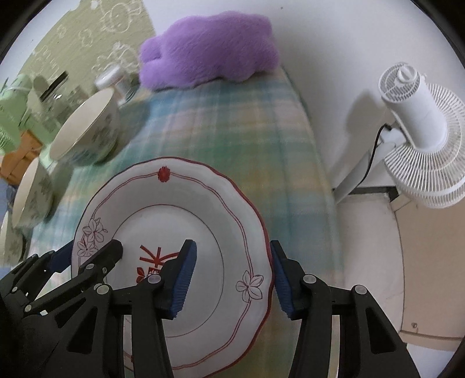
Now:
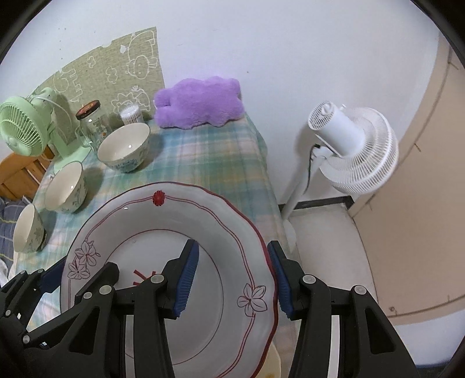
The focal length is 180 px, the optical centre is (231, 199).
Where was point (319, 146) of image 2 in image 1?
[390, 127]
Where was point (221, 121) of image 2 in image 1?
[243, 73]
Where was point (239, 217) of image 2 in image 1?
moved
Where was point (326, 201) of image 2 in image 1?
[370, 190]
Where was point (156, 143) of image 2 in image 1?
[139, 115]
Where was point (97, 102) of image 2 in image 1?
[63, 74]
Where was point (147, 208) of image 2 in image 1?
moved
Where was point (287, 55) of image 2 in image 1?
out of view
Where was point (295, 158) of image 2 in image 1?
[345, 137]
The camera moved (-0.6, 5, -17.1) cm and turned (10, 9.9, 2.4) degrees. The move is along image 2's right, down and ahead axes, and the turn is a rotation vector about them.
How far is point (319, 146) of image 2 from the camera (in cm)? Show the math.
Match in image 1: (390, 127)
Lens distortion: too large to triangulate
Depth ≈ 45.2 cm
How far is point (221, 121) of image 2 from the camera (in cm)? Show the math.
Match in image 1: (243, 73)
Lens distortion: too large to triangulate
Depth ≈ 40.9 cm
